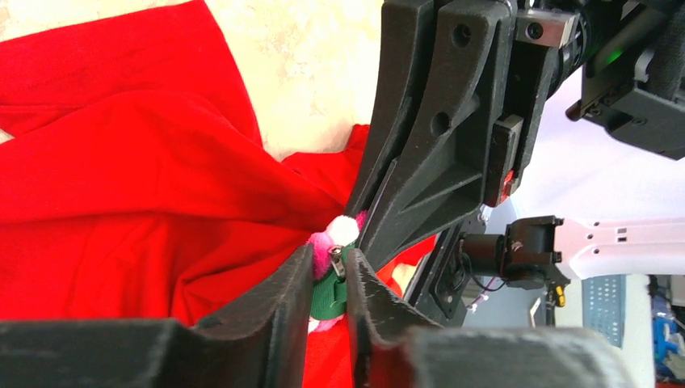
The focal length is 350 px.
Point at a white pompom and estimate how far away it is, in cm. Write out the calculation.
Pixel: (343, 228)
Opposite edges: (332, 239), (356, 221)
Size in pixels = √((356 − 332)² + (239 − 221)²) = 30 px
Actual size ≈ 1.4 cm
Distance = focal length × actual size / size in pixels = 350 × 1.4 / 30 = 16.3 cm
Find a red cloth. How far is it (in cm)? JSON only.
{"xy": [155, 214], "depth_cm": 21.3}
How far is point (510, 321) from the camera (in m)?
0.695
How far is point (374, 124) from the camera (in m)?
0.162
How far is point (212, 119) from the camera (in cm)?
20.5
